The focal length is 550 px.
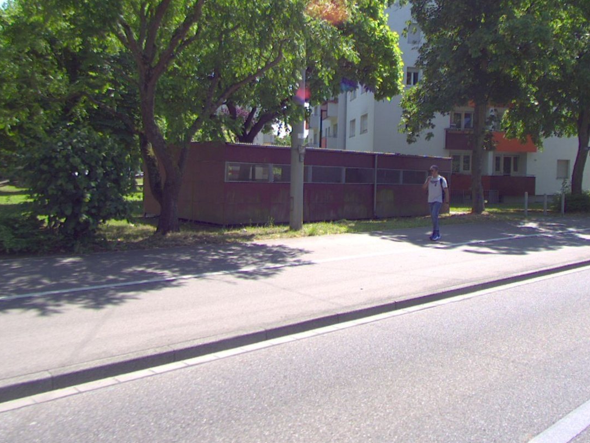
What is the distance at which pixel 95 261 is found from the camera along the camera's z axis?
833 cm

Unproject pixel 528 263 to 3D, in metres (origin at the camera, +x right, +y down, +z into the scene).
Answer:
(4.05, 0.69, 9.75)

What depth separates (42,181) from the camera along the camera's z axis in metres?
9.02

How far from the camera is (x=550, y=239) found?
13660 millimetres

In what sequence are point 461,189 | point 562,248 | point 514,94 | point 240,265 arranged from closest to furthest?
point 240,265, point 562,248, point 514,94, point 461,189

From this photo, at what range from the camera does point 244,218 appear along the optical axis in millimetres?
15306

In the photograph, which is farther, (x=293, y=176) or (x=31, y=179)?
(x=293, y=176)

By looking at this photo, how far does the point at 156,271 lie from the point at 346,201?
11.0 m

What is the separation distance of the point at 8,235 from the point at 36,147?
2272 mm

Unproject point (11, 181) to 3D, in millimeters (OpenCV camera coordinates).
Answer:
(-4887, -659, 9195)

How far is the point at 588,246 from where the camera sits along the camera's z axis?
12475 millimetres

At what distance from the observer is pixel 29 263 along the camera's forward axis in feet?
25.8

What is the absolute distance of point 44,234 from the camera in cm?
879

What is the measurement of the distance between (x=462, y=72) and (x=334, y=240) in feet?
28.9

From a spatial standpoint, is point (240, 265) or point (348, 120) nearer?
point (240, 265)

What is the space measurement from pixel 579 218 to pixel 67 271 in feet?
60.6

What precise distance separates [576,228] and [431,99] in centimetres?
615

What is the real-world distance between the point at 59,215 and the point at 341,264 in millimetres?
4714

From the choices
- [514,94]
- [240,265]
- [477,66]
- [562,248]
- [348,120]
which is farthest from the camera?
[348,120]

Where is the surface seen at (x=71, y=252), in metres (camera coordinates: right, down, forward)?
(-3.65, 0.49, 8.83)

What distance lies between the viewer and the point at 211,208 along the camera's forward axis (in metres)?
15.3

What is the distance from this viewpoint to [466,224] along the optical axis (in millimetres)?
16175

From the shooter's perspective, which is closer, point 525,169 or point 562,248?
point 562,248
